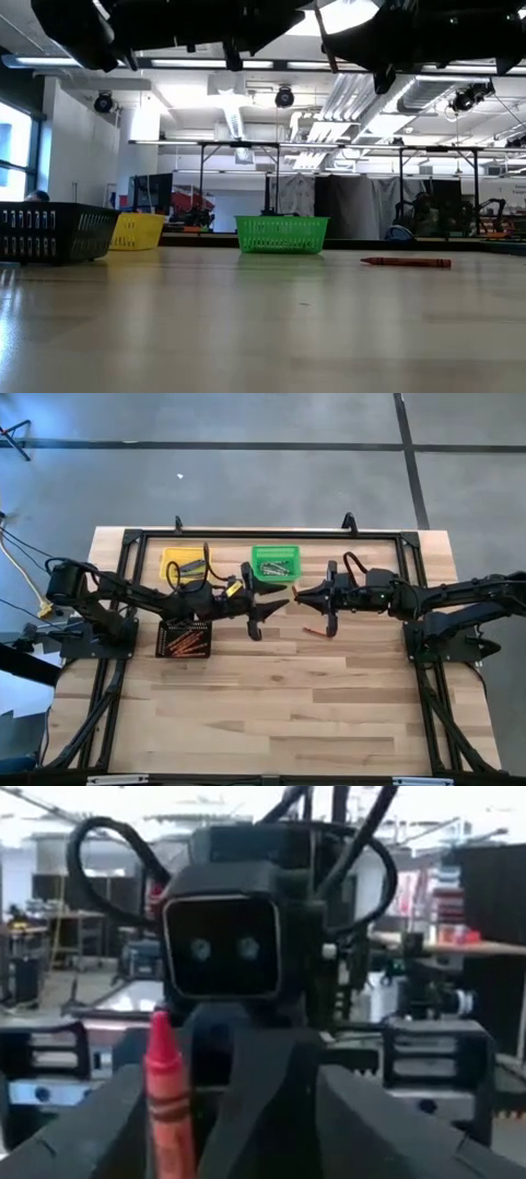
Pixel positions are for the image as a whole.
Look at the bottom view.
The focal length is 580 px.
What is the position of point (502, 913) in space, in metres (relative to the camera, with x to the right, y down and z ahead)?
(1.658, -0.486, 4.326)

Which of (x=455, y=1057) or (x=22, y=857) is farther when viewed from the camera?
(x=22, y=857)

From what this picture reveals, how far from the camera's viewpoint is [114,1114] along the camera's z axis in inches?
3.12

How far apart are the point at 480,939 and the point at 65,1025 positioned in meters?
4.491

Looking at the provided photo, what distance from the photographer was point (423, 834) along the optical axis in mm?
5280

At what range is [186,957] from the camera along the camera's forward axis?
21.8 cm

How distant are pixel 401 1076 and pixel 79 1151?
0.162 metres

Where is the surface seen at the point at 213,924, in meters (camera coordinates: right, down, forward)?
(-0.019, -0.022, 0.213)

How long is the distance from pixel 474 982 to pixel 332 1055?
4.585m

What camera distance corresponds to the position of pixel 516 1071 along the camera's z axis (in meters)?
4.252

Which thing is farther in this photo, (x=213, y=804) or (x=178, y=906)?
(x=213, y=804)

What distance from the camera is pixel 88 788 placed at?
5322 mm

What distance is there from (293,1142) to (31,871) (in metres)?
6.059

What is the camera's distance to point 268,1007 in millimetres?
225

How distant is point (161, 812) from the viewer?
544.1cm

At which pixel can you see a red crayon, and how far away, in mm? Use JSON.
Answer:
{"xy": [168, 1135], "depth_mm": 119}

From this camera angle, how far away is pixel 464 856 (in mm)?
4752

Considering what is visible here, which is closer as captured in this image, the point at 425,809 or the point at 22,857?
the point at 425,809
